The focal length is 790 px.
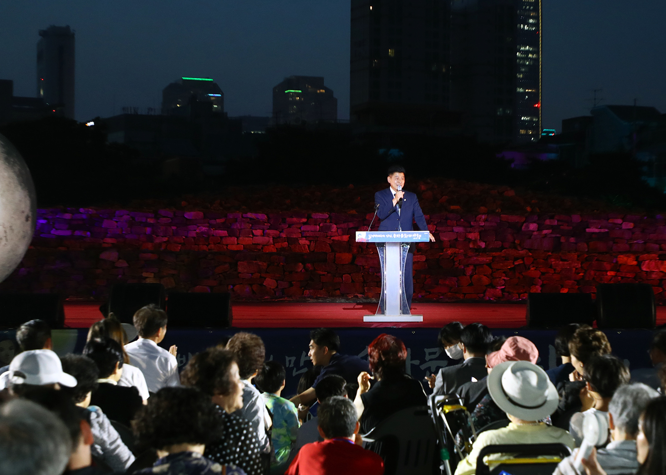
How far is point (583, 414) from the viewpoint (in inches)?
110

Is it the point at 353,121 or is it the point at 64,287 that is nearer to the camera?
the point at 64,287

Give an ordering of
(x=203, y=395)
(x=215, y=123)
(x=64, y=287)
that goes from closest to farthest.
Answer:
(x=203, y=395) → (x=64, y=287) → (x=215, y=123)

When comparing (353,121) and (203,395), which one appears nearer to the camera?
(203,395)

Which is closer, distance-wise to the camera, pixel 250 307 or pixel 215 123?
pixel 250 307

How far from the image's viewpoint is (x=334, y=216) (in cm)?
1406

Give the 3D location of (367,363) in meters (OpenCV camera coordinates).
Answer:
(0.24, 0.88, 5.46)

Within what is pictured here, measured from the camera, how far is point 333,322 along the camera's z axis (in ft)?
27.8

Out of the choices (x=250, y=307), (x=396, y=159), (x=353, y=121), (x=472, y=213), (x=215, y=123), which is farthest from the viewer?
(x=353, y=121)

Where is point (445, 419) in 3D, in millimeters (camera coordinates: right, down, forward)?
(547, 883, 3829)

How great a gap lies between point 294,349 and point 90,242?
25.6ft

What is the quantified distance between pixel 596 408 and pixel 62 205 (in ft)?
85.3

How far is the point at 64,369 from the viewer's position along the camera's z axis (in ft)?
10.5

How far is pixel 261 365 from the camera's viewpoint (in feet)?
14.1

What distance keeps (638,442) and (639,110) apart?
6751 centimetres

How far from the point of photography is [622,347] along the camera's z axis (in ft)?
23.7

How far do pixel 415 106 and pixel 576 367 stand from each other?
254 feet

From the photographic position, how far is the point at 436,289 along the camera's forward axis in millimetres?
13419

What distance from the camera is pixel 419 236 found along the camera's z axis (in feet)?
24.3

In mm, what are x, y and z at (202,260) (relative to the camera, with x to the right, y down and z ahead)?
(-2264, 402, 13561)

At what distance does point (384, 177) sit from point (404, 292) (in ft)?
82.5

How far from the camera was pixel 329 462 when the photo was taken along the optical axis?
113 inches

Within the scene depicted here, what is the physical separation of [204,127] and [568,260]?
1967 inches
